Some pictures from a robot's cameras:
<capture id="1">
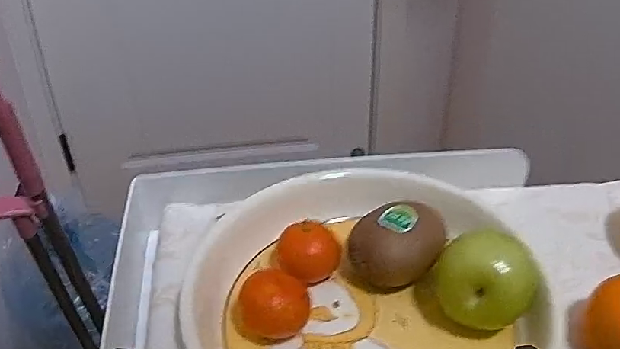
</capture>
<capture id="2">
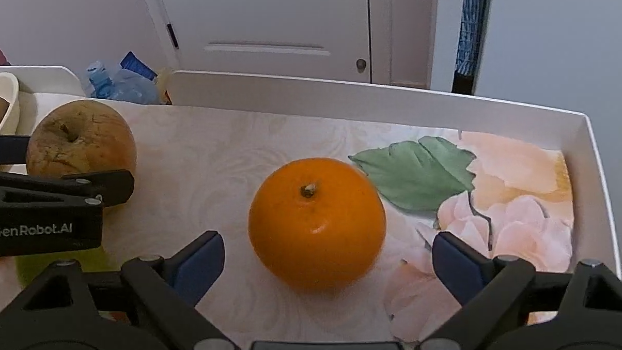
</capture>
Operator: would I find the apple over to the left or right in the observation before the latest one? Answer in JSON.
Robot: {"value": "right"}
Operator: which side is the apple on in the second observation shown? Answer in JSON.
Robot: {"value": "left"}
